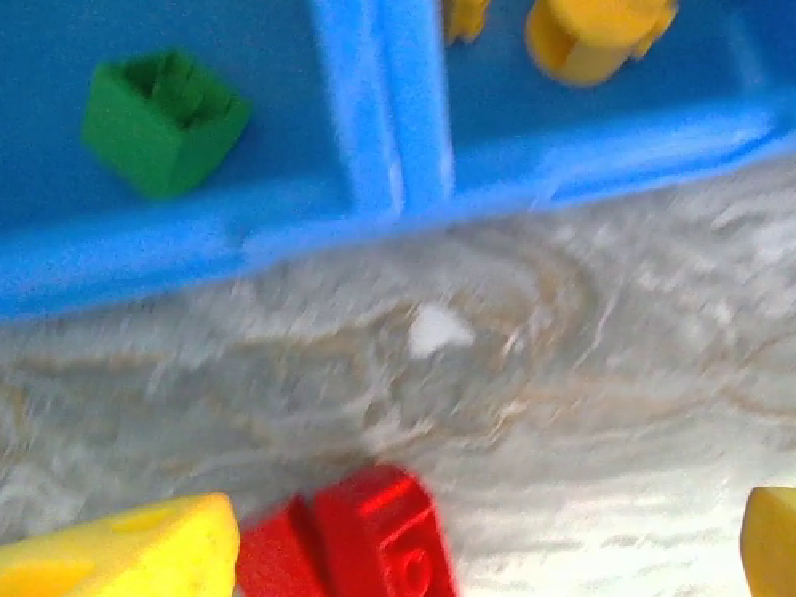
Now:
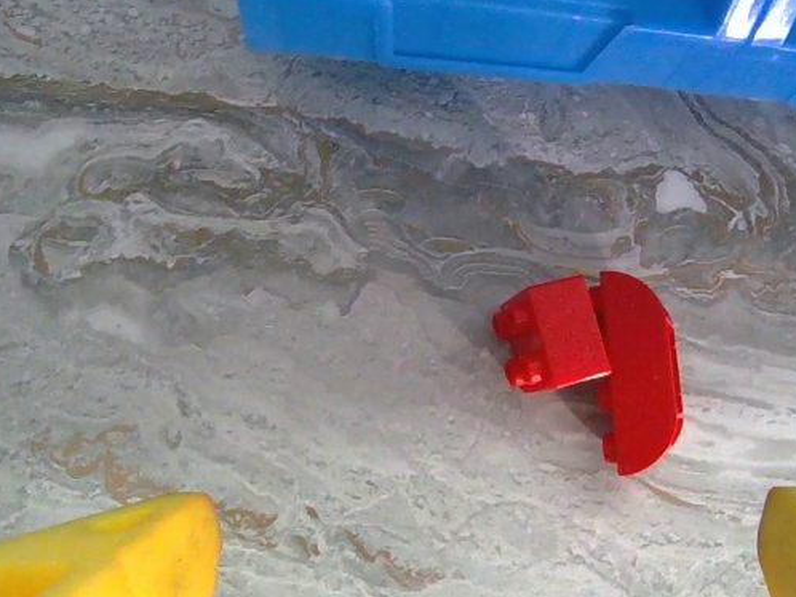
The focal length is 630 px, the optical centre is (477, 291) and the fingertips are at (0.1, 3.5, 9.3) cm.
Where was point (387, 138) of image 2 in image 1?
[82, 365]
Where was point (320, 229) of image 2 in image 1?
[28, 489]
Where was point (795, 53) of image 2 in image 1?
[475, 197]
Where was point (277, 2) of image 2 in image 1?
out of view
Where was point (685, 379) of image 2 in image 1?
[470, 545]
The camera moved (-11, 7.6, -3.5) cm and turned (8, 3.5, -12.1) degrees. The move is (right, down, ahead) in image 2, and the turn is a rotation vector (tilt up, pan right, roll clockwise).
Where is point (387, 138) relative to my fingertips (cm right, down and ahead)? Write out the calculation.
Match in image 1: (82, 365)
Lens distortion: small
Corrected for the turn = (82, 365) rotated by (-8, -3.5, 12.1) degrees = (2, 366)
Parallax in x = 2 - 387 = -385 px
Pixels from centre = 2 - 477 = -475 px
Depth = (focal length * move right - pixels from centre * move ahead) / parallax = (630 * (-11) - (-475) * (-3.5)) / (-385) = (-6930 - 1662.5) / (-385) = -8592.5 / (-385) = 22.3 cm
Right of the camera = (x - centre x) * depth / focal length = (387 - 477) * 22.3 / 630 = -3.2 cm
Down from the camera = (y - centre y) * depth / focal length = (138 - 291) * 22.3 / 630 = -5.4 cm
Offset = (right, down, depth) - fingertips = (-3.2, -5.4, 22.3) - (0.1, 3.5, 9.3) = (-3.3, -8.9, 13.0) cm
Would closing now pinch that exact spot? no
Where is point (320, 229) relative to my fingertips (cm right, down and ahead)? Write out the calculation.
Match in image 1: (28, 489)
Lens distortion: small
Corrected for the turn = (28, 489) rotated by (-8, -3.5, 12.1) degrees = (-101, 488)
Parallax in x = -101 - 320 = -421 px
Pixels from centre = -101 - 477 = -578 px
Depth = (focal length * move right - pixels from centre * move ahead) / parallax = (630 * (-11) - (-578) * (-3.5)) / (-421) = (-6930 - 2023) / (-421) = -8953 / (-421) = 21.3 cm
Right of the camera = (x - centre x) * depth / focal length = (320 - 477) * 21.3 / 630 = -5.3 cm
Down from the camera = (y - centre y) * depth / focal length = (229 - 291) * 21.3 / 630 = -2.1 cm
Offset = (right, down, depth) - fingertips = (-5.3, -2.1, 21.3) - (0.1, 3.5, 9.3) = (-5.4, -5.6, 12.0) cm
Would closing now pinch that exact spot? no
